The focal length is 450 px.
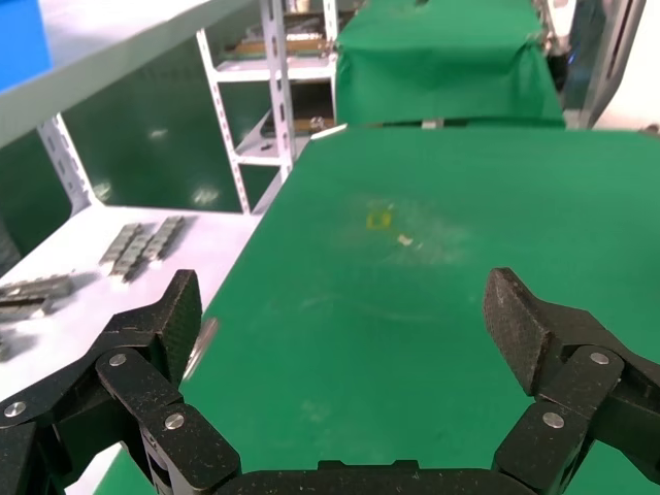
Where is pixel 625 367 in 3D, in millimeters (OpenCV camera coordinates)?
(69, 28, 107)

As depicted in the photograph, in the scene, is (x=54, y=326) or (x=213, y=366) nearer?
(x=213, y=366)

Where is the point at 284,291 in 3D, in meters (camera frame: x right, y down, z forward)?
(-0.051, 0.049, 0.495)

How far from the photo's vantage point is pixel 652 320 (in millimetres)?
438

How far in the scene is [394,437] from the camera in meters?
0.354

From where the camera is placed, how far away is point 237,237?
765 millimetres

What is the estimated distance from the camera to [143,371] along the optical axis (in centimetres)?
10.0

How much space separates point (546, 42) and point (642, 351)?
3.416 ft

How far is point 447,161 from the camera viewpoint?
27.51 inches

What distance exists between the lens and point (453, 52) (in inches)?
45.64

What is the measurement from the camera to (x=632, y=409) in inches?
3.93

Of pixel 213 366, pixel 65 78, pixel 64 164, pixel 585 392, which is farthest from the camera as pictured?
pixel 64 164

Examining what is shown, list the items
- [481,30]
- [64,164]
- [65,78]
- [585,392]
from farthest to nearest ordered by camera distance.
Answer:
[481,30] > [64,164] > [65,78] > [585,392]

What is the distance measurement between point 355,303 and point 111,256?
45.5cm

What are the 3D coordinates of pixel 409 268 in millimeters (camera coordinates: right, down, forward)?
(90, 24, 517)

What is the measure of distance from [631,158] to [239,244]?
60.9 centimetres

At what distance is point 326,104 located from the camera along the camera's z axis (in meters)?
1.776

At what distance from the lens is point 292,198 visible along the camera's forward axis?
0.643 meters

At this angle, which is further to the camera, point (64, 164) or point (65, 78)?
point (64, 164)

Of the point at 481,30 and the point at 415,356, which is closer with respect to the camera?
the point at 415,356

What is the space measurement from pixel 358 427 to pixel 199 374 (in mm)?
153

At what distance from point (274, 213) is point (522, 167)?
36.8 centimetres

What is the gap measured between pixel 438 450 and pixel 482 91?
1.091 metres
